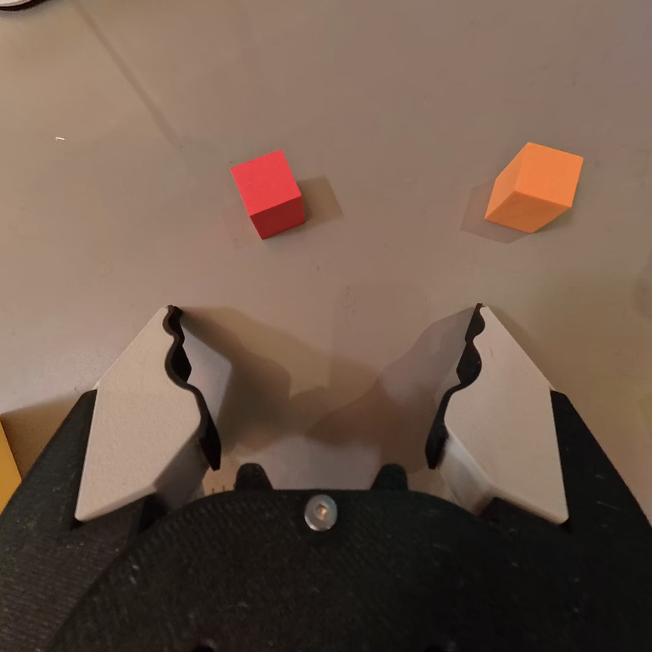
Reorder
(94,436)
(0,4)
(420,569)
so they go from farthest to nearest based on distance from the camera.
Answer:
(0,4), (94,436), (420,569)

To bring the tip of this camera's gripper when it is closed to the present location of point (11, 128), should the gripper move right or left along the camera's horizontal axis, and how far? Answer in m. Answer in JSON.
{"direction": "left", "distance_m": 0.177}

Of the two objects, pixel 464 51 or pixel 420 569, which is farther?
pixel 464 51

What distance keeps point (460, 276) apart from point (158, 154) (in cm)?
17.8

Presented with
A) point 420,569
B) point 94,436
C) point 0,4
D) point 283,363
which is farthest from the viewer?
point 0,4

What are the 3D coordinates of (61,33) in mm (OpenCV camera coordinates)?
(-156, -172, 161)

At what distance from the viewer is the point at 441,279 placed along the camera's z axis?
0.14 m

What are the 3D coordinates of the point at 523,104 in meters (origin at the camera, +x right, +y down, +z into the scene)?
(0.111, -0.125, 0.155)

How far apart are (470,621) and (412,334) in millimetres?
110

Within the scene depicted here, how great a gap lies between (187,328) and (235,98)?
0.13 m

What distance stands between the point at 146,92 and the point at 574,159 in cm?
22.4

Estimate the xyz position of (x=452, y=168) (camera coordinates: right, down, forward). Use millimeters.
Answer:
(70, -86, 150)

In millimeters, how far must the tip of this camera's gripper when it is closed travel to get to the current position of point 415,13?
179

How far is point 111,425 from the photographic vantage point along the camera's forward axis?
7.0 centimetres

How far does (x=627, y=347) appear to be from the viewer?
138 mm

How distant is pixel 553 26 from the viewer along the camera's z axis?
0.16 metres

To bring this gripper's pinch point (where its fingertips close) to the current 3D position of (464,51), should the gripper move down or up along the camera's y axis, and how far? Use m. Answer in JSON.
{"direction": "up", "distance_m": 0.145}

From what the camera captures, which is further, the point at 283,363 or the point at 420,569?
the point at 283,363

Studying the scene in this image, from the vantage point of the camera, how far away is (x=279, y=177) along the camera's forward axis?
0.405 ft

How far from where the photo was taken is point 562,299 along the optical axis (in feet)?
0.46

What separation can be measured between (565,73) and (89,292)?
29.0cm

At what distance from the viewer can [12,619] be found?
41 millimetres

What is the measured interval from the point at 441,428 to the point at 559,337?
11.3 centimetres

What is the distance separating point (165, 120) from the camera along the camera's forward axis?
15.4 cm

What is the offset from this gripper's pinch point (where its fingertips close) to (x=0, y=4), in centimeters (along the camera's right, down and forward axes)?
(-18.8, -17.1, 0.5)

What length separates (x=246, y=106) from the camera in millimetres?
155

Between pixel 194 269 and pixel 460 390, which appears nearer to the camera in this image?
pixel 460 390
